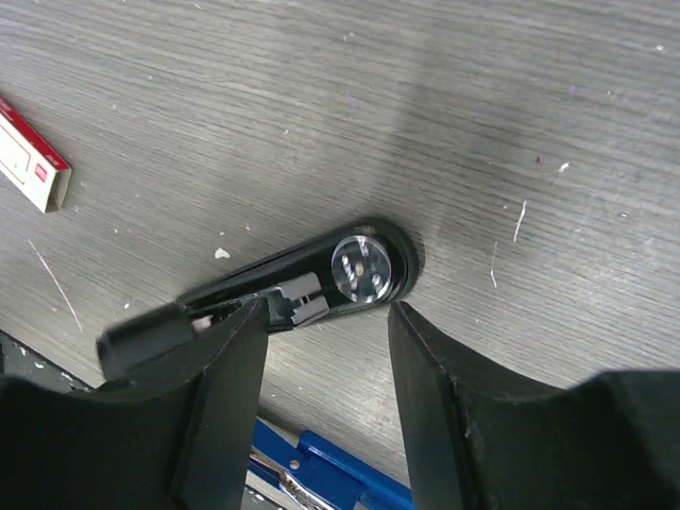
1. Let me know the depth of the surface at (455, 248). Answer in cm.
17.6 centimetres.
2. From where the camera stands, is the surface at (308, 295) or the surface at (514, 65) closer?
The surface at (514, 65).
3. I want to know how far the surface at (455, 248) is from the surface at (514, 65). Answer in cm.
7.1 centimetres.
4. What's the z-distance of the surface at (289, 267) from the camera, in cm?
19.4 centimetres.
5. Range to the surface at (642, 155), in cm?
13.7 centimetres.
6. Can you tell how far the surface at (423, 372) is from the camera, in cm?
9.1 centimetres.
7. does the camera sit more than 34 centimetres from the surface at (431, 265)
No.
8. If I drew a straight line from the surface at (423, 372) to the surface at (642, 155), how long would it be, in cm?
11.2 centimetres.
